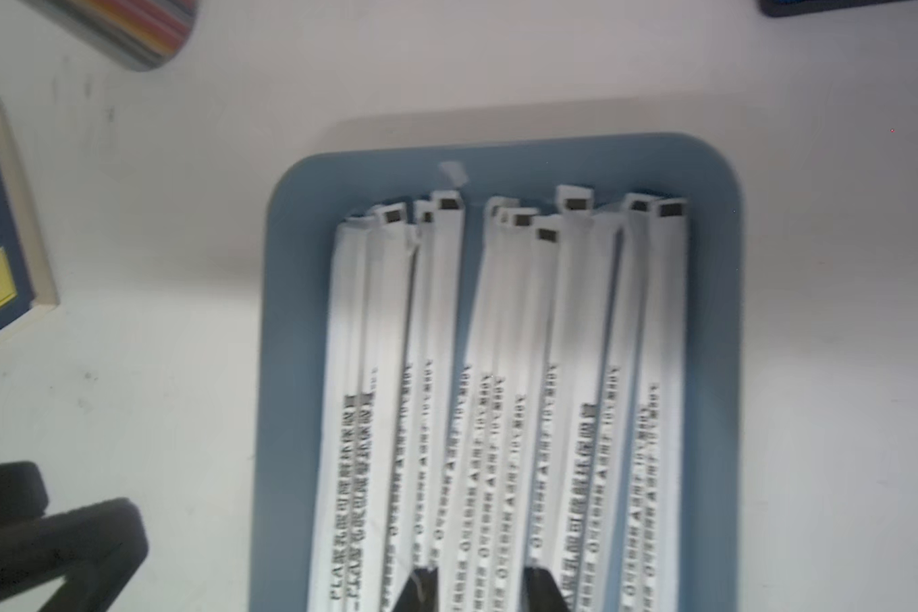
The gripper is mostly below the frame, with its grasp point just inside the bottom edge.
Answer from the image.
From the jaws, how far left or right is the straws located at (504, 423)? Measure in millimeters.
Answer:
Roughly 16 mm to the right.
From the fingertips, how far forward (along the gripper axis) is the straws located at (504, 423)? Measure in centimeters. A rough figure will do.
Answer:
Something like 10 cm.
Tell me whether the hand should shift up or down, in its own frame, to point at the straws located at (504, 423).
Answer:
Move down.
